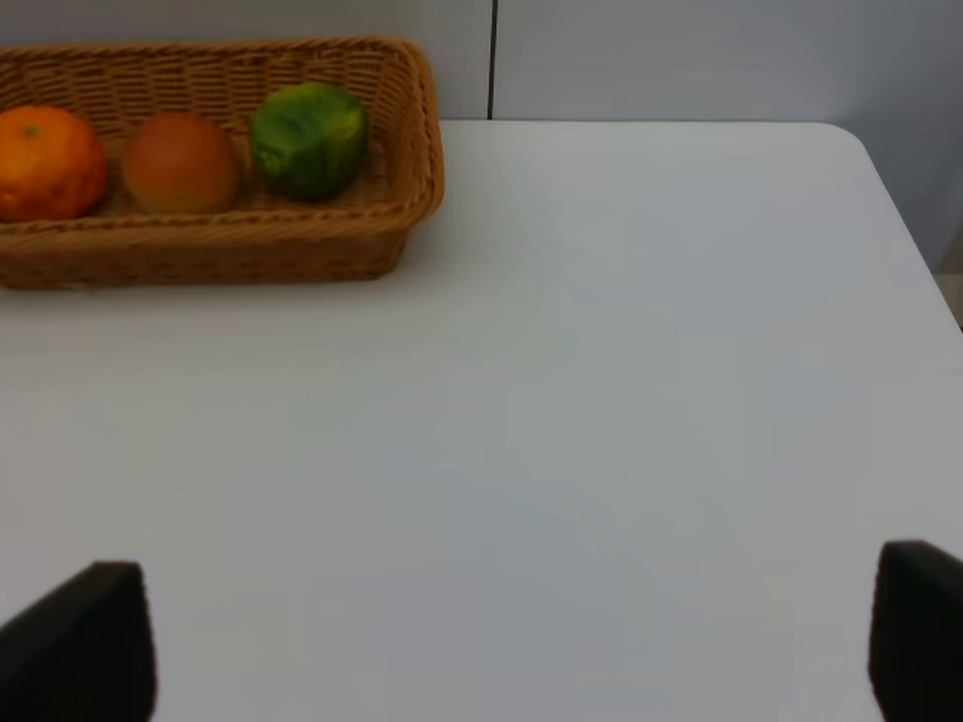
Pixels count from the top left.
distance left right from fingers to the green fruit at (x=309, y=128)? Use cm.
left 9.9
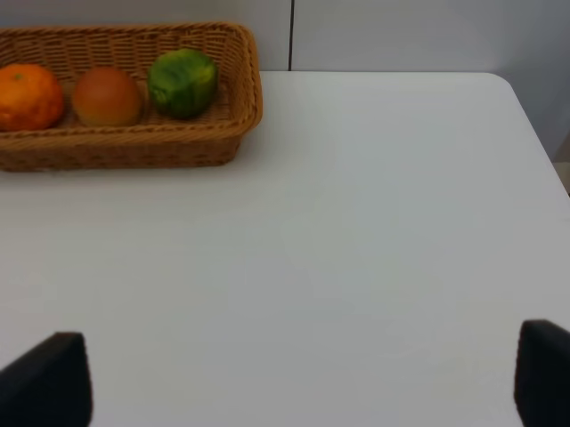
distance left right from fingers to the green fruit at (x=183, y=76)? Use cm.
left 9.9
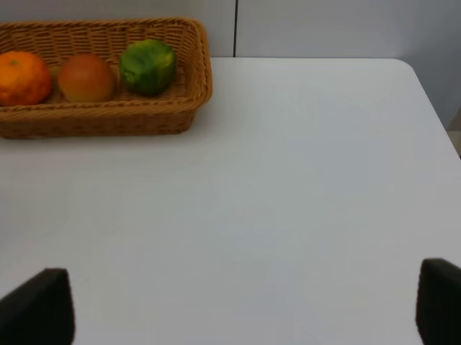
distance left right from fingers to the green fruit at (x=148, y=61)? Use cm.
left 9.9
